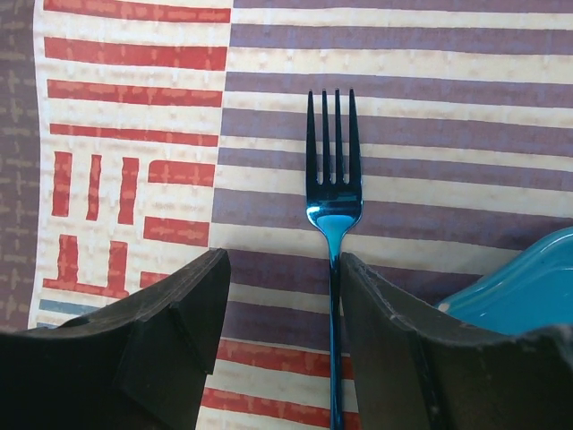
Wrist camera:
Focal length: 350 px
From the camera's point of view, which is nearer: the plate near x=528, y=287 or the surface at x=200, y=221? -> plate near x=528, y=287
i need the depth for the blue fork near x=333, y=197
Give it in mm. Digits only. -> 147
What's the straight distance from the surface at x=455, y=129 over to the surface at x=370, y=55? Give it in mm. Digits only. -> 46
